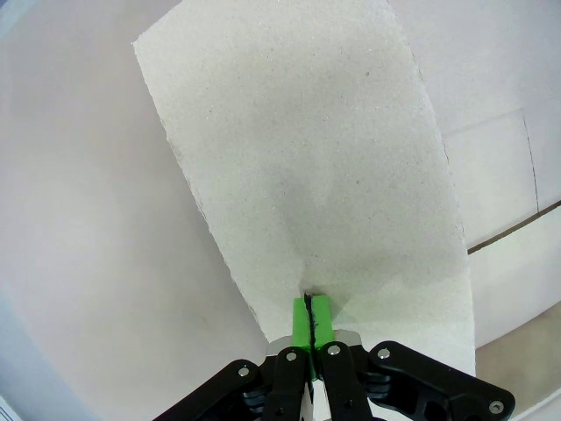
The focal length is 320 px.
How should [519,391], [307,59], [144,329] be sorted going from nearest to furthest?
1. [307,59]
2. [519,391]
3. [144,329]

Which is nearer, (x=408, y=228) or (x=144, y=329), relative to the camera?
(x=408, y=228)

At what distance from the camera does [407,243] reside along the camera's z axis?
0.121 meters

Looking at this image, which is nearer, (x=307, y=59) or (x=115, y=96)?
(x=307, y=59)

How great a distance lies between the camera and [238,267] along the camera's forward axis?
5.99 inches

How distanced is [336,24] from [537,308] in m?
0.334

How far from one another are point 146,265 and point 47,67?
0.202 m

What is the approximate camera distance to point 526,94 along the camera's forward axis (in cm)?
18.1

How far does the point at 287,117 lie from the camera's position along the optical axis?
4.64 inches

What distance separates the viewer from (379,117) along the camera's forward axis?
0.107m

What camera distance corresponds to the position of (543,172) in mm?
198

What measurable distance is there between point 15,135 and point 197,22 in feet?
0.826

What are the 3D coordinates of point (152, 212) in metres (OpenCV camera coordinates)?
(-0.099, 0.000, 0.240)

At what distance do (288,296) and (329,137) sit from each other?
0.077 m

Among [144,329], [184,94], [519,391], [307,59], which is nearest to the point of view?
[307,59]

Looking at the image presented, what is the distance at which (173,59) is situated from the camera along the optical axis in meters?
0.123

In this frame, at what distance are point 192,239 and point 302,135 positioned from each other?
15.5 cm

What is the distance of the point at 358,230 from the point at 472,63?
167 millimetres

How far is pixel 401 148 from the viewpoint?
0.108m

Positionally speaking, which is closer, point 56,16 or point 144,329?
point 56,16

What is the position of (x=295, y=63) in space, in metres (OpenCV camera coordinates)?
(0.007, -0.055, 0.109)

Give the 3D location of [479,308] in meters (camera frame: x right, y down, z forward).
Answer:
(0.188, 0.089, 0.244)

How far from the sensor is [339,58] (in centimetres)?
10.3
